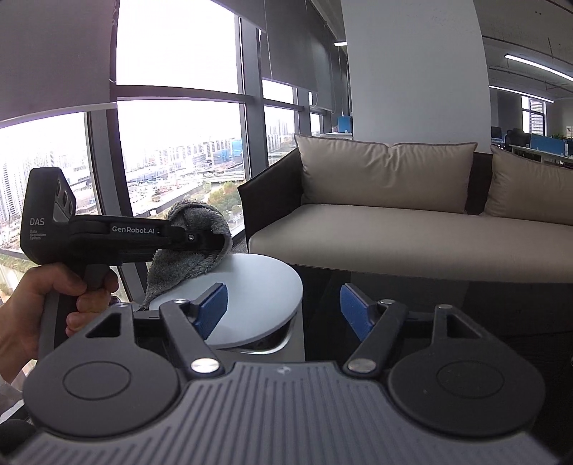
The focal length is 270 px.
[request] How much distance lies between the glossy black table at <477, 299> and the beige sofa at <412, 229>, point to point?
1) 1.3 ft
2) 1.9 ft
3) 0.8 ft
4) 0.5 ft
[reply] 2
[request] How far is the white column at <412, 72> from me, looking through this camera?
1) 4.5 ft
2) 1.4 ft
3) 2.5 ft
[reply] 1
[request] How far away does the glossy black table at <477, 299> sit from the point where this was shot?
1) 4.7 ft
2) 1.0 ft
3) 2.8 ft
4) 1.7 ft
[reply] 4
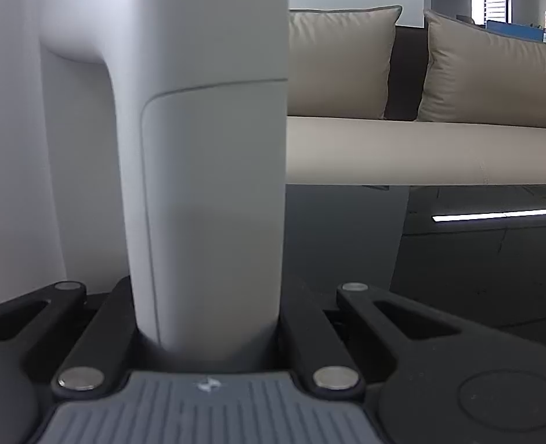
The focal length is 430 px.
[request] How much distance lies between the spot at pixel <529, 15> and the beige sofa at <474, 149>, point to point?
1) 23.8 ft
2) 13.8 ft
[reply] 1
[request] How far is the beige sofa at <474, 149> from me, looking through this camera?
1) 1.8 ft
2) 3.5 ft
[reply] 2
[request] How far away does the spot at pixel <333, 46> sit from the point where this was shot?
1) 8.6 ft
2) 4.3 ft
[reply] 2
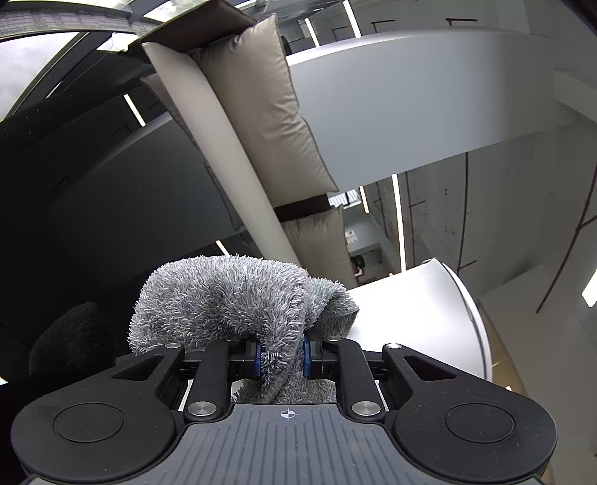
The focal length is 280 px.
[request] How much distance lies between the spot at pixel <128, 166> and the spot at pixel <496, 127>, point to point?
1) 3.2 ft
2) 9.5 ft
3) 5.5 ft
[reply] 2
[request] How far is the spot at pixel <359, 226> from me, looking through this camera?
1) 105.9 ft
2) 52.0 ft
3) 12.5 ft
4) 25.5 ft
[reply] 4
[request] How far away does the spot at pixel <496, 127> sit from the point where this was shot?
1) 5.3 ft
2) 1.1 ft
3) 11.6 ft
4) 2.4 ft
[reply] 1
